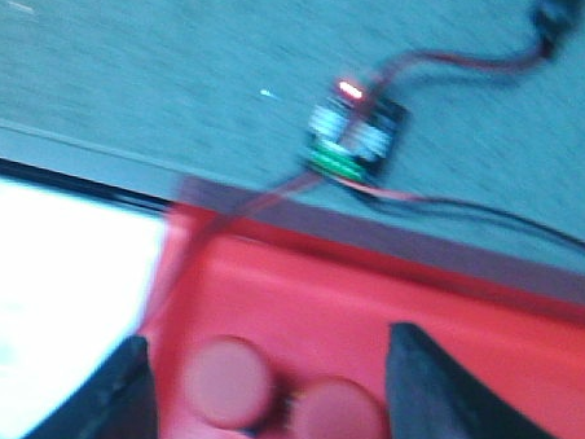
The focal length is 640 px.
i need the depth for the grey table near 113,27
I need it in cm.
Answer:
30.1 cm
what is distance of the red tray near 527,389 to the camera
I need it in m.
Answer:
0.347 m
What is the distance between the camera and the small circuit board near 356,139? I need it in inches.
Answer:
10.8 in
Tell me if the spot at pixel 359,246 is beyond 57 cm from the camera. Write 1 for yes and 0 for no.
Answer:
0
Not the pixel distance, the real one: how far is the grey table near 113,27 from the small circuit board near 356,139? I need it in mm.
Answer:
130 mm
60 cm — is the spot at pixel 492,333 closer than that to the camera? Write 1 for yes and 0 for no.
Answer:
1
